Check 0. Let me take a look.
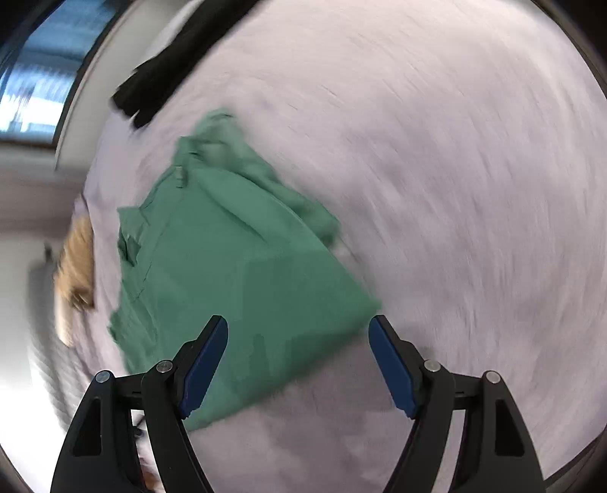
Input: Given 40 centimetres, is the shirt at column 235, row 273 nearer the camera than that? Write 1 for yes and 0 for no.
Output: 1
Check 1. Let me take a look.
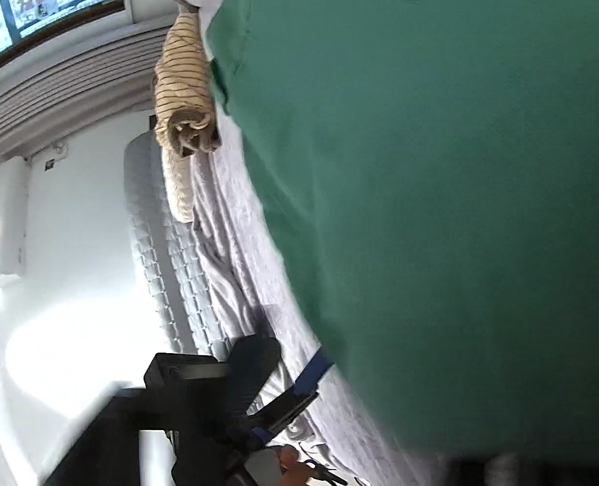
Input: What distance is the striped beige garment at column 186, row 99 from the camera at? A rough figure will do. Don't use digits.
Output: sixty-two centimetres
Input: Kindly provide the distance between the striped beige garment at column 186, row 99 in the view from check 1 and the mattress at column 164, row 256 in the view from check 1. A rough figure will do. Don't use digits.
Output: eighty-three centimetres
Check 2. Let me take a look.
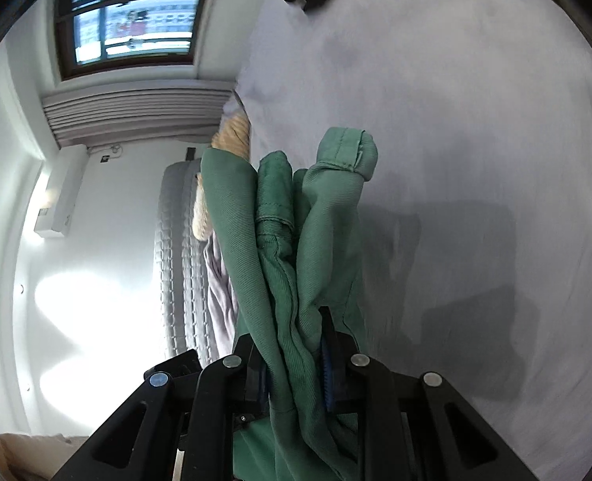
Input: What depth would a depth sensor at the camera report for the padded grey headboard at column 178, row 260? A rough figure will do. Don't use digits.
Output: one hundred forty centimetres
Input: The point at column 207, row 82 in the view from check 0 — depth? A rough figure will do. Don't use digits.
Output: twenty-two centimetres
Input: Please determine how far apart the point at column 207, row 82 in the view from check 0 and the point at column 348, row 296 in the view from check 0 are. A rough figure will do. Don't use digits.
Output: thirty-one centimetres
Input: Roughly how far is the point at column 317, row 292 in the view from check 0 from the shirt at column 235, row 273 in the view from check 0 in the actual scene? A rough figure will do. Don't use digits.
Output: eight centimetres
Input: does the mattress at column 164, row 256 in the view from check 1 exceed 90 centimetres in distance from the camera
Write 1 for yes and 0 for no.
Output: 1
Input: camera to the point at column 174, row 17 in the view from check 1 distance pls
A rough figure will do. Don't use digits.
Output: one hundred twenty-nine centimetres
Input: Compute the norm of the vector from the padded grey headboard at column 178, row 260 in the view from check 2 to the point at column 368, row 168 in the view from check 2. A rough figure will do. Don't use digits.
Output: one hundred fifty-two centimetres
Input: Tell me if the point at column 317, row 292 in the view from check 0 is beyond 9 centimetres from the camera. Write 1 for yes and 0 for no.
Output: 1
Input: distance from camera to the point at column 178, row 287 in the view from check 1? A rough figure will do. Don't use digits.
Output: one hundred twenty-two centimetres
